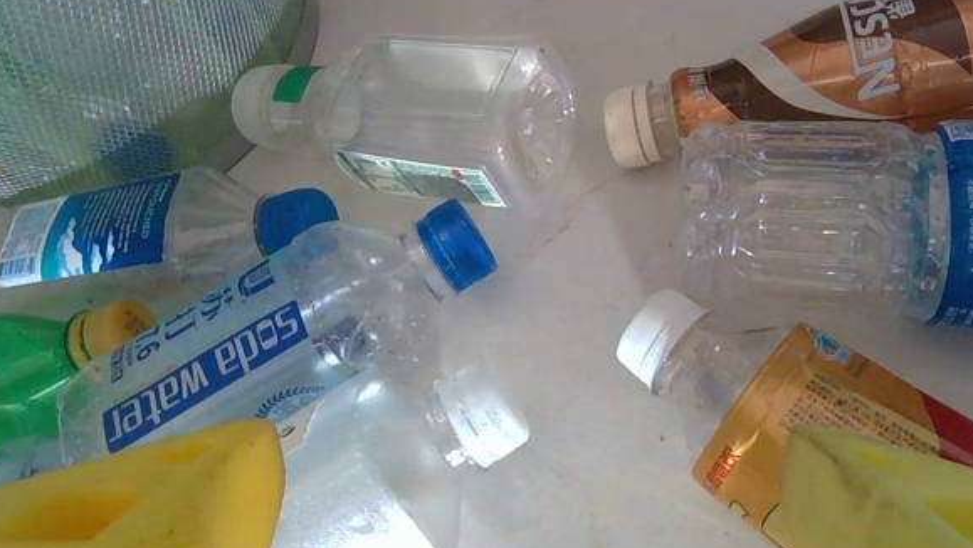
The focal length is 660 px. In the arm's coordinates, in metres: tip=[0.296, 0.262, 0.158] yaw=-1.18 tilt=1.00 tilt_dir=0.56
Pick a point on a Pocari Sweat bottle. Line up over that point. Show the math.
Pocari Sweat bottle: pixel (935, 227)
Spot straight below the gripper: (639, 533)
Offset right in the picture ≈ 0.092 m
Offset up in the picture ≈ 0.070 m
Picture right, in the arm's axes = (cos(yaw), sin(yaw)) = (cos(-1.18), sin(-1.18)) = (0.381, -0.925)
Picture up, in the arm's axes = (-sin(yaw), cos(yaw)) = (0.925, 0.381)
Move = offset right × picture right + offset up × picture up = 0.092 × (0.381, -0.925) + 0.070 × (0.925, 0.381) = (0.100, -0.058) m
New position = tip + move = (0.296, 0.262) + (0.100, -0.058) = (0.396, 0.204) m
Length of the move = √(0.100² + (-0.058)²) = 0.116 m
Lined up to begin with (within 0.02 m)? 0.116 ≥ 0.02, so no
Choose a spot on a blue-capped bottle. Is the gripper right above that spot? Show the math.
Blue-capped bottle: pixel (345, 300)
Spot straight below the gripper: (639, 533)
Offset right in the picture ≈ -0.089 m
Offset up in the picture ≈ 0.069 m
Picture right, in the arm's axes = (cos(yaw), sin(yaw)) = (cos(-1.18), sin(-1.18)) = (0.381, -0.925)
Picture up, in the arm's axes = (-sin(yaw), cos(yaw)) = (0.925, 0.381)
Move = offset right × picture right + offset up × picture up = -0.089 × (0.381, -0.925) + 0.069 × (0.925, 0.381) = (0.030, 0.109) m
New position = tip + move = (0.296, 0.262) + (0.030, 0.109) = (0.326, 0.371) m
Length of the move = √(0.030² + 0.109²) = 0.113 m
Lined up (within 0.02 m)? 0.113 ≥ 0.02, so no
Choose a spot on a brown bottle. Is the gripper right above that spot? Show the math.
Brown bottle: pixel (941, 47)
Spot straight below the gripper: (639, 533)
Offset right in the picture ≈ 0.111 m
Offset up in the picture ≈ 0.132 m
Picture right, in the arm's axes = (cos(yaw), sin(yaw)) = (cos(-1.18), sin(-1.18)) = (0.381, -0.925)
Picture up, in the arm's axes = (-sin(yaw), cos(yaw)) = (0.925, 0.381)
Move = offset right × picture right + offset up × picture up = 0.111 × (0.381, -0.925) + 0.132 × (0.925, 0.381) = (0.164, -0.052) m
New position = tip + move = (0.296, 0.262) + (0.164, -0.052) = (0.460, 0.210) m
Length of the move = √(0.164² + (-0.052)²) = 0.172 m
Lined up (within 0.02 m)? 0.172 ≥ 0.02, so no
